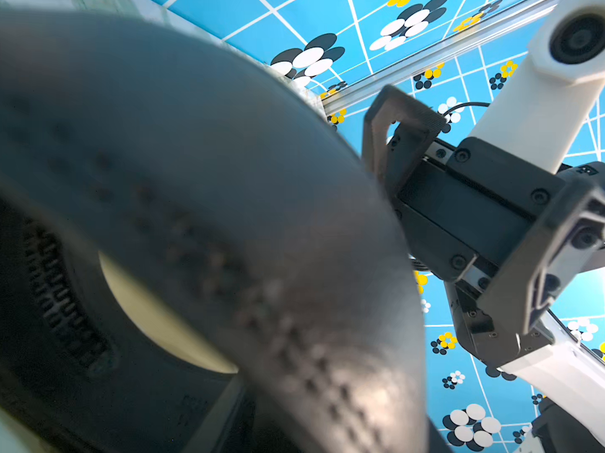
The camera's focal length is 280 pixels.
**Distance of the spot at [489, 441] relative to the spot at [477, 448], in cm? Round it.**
4

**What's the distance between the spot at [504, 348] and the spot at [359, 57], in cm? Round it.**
51

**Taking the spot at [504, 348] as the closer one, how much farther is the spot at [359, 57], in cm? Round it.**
32

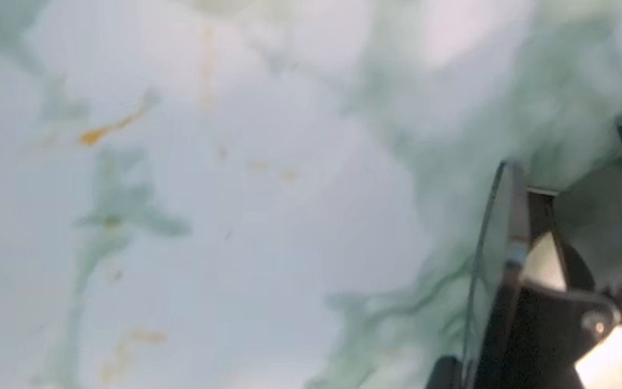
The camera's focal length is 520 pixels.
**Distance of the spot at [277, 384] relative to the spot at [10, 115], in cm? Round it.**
7

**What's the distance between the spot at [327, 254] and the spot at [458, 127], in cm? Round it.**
3

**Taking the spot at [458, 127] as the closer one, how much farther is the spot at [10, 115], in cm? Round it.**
2

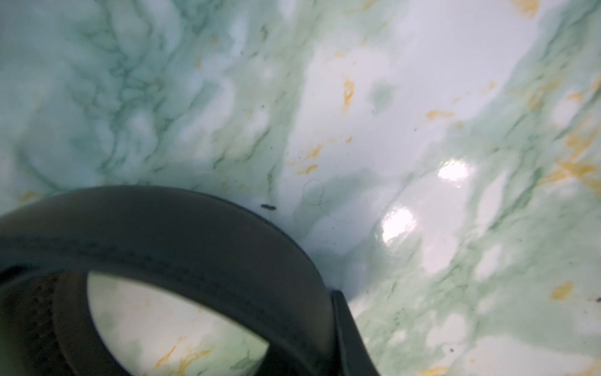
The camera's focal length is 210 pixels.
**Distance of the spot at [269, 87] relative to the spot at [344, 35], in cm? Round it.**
3

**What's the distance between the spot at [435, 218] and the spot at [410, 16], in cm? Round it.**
7

